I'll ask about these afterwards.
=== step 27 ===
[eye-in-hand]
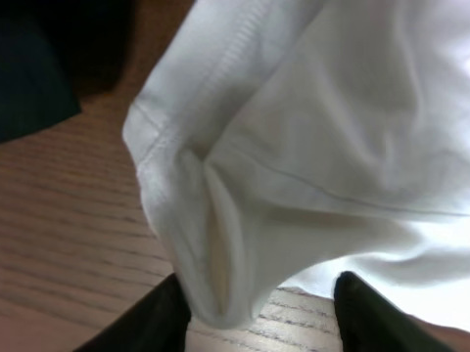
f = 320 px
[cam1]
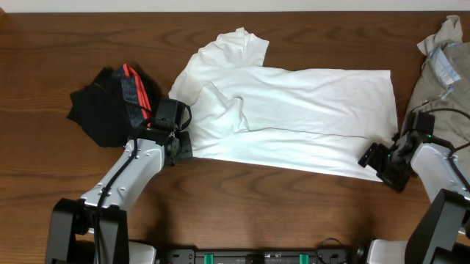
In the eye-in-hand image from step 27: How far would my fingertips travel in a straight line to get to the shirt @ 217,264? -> It measures 0.024 meters.
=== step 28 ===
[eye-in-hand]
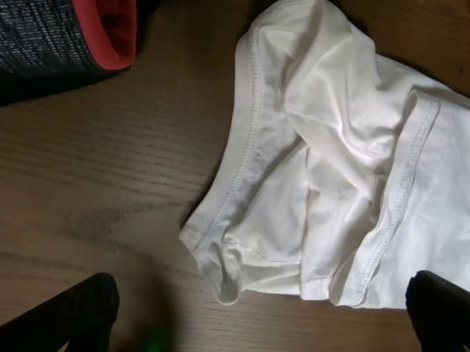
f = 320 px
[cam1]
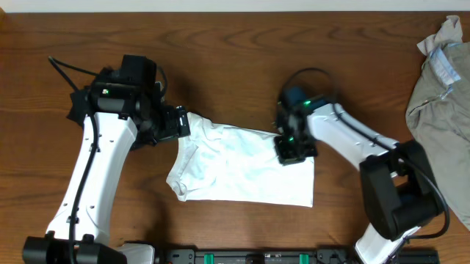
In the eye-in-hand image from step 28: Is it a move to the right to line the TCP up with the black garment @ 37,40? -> Nope
